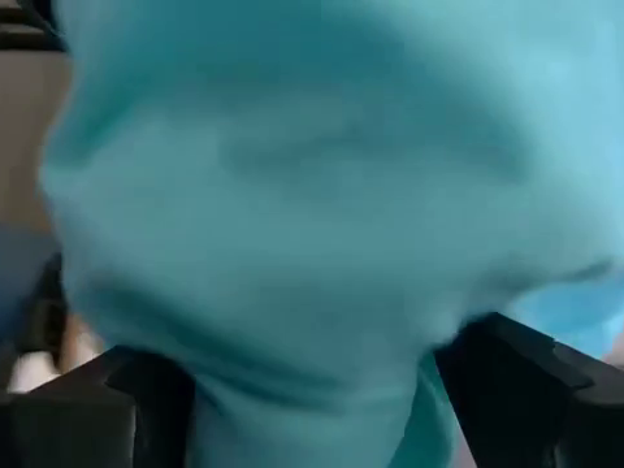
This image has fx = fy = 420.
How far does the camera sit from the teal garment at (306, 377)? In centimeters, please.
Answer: 7 centimeters
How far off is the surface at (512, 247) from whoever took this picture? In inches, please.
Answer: 3 inches
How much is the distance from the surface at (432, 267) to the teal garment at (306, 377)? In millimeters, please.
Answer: 29 millimeters
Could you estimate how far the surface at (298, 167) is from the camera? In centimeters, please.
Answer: 7 centimeters
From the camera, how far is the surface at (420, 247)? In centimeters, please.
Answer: 7 centimeters
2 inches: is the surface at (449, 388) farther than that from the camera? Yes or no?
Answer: Yes
